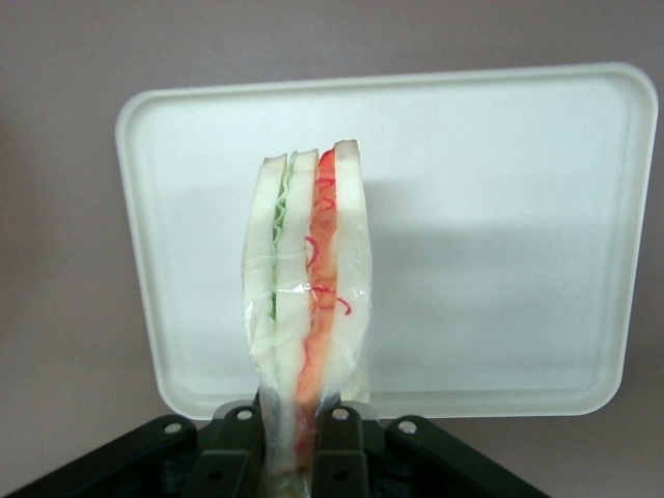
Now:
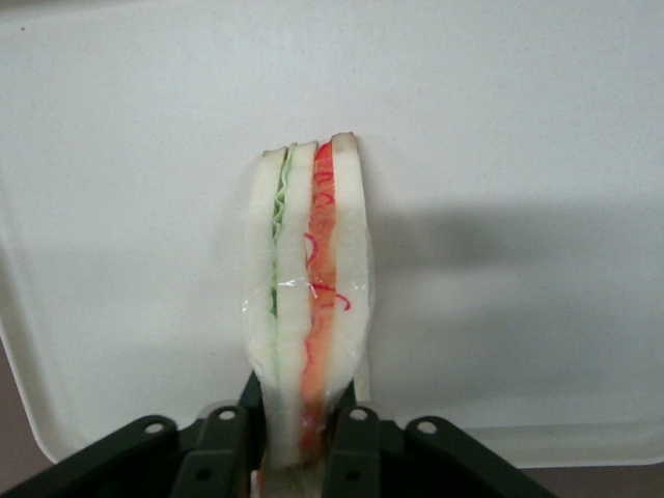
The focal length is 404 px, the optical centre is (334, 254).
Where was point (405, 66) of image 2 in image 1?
[441, 154]
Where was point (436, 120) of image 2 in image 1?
[458, 189]
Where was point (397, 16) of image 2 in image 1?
[439, 124]
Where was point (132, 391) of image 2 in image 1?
[231, 358]
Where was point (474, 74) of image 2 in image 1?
[484, 162]
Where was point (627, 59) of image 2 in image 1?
[575, 162]
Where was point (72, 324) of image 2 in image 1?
[193, 308]
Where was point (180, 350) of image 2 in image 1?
hidden
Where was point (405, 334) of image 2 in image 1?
[427, 325]
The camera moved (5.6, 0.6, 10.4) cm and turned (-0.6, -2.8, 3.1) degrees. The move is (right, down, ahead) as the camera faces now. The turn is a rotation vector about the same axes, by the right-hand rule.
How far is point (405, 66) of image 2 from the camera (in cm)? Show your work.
Same point in image 1: (441, 154)
Lens distortion: small
With the camera's turn undone = (441, 154) rotated by (0.6, 2.8, -3.1) degrees = (457, 142)
Disparity in y = 142 - 66 = 76 px
Pixels from centre = 142 - 254 = -112 px
Depth = (focal length · move down - pixels from centre · move ahead) / disparity = (404 · 0.6 - (-112) · 10.4) / 76 = (242.4 - (-1164.8)) / 76 = 1407.2 / 76 = 18.5 cm
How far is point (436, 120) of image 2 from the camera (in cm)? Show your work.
Same point in image 1: (458, 189)
Lens distortion: small
With the camera's turn undone = (458, 189) rotated by (0.6, 2.8, -3.1) degrees = (476, 176)
Disparity in y = 176 - 120 = 56 px
Pixels from centre = 176 - 254 = -78 px
Depth = (focal length · move down - pixels from centre · move ahead) / disparity = (404 · 0.6 - (-78) · 10.4) / 56 = (242.4 - (-811.2)) / 56 = 1053.6 / 56 = 18.8 cm
